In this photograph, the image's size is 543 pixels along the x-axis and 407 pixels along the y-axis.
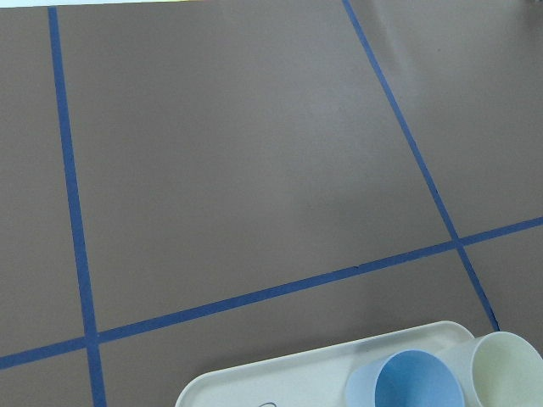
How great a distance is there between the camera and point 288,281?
40.3cm

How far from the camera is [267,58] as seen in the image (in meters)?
0.513

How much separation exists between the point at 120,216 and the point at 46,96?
6.48 inches

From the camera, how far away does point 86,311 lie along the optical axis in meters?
0.353

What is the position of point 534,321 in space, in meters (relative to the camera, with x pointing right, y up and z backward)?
(0.296, -0.131, -0.442)

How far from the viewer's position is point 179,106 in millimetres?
457

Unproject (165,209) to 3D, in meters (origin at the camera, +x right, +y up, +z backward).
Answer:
(-0.109, -0.004, -0.405)

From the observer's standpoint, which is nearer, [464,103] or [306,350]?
[306,350]

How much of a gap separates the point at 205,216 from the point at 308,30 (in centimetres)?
31.2

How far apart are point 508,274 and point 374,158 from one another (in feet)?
0.674

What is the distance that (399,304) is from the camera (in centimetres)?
41.7

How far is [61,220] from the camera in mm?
379

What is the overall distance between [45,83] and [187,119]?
0.158 m

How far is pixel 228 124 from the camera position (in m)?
0.461

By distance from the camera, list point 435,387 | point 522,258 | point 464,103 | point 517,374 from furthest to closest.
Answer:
point 464,103, point 522,258, point 517,374, point 435,387

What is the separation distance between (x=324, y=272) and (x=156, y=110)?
26.0cm

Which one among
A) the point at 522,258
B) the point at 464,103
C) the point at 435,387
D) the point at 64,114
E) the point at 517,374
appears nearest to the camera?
the point at 435,387

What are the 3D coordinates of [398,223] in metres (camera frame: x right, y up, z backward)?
(0.146, -0.020, -0.456)

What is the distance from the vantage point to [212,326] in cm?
37.0

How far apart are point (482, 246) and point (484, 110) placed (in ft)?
0.693

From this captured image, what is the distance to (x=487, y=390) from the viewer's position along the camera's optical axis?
1.204ft

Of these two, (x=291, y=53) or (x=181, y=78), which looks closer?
(x=181, y=78)

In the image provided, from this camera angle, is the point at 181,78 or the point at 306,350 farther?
the point at 181,78
